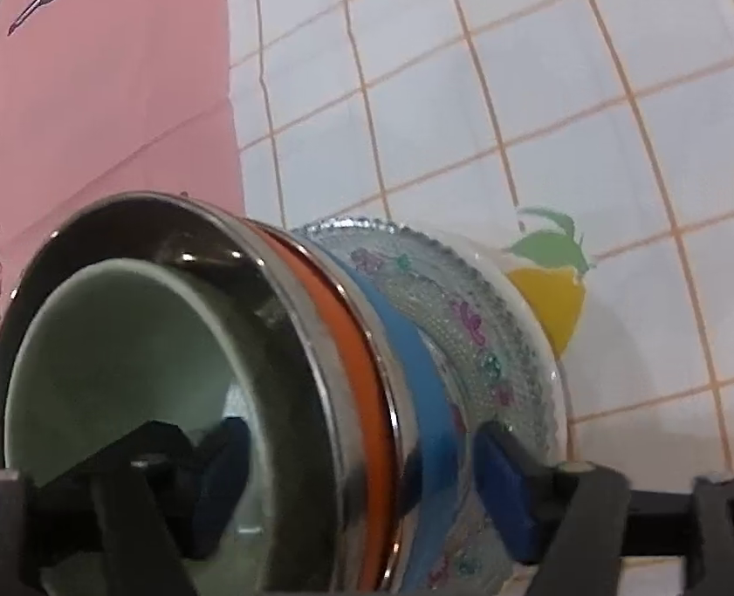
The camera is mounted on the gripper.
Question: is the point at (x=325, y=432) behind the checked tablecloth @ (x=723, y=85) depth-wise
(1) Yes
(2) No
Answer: 2

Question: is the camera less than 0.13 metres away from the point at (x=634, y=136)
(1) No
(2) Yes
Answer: 1

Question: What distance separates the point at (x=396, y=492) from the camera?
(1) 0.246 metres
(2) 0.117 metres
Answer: 2

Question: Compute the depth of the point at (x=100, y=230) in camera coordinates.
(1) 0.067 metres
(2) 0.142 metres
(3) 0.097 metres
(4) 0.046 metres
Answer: 2

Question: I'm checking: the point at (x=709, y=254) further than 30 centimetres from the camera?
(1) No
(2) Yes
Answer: 1

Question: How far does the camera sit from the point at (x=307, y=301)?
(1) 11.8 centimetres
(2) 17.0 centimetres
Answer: 1

